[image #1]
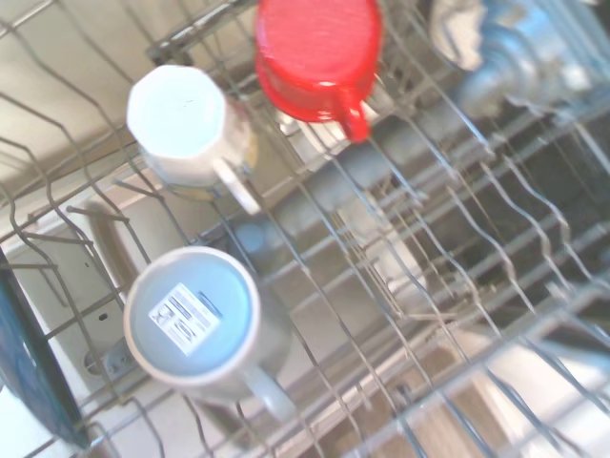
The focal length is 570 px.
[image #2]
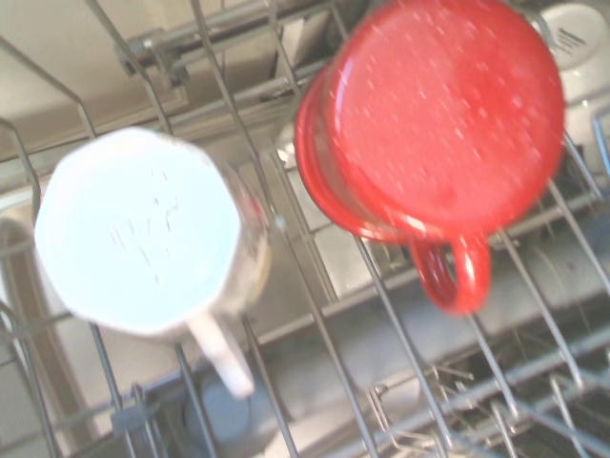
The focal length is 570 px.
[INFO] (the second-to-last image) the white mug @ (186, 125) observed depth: 33.6 cm.
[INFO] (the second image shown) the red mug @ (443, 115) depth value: 18.2 cm.
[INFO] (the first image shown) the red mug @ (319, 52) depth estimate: 34.9 cm.
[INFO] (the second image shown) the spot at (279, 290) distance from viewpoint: 59.7 cm.
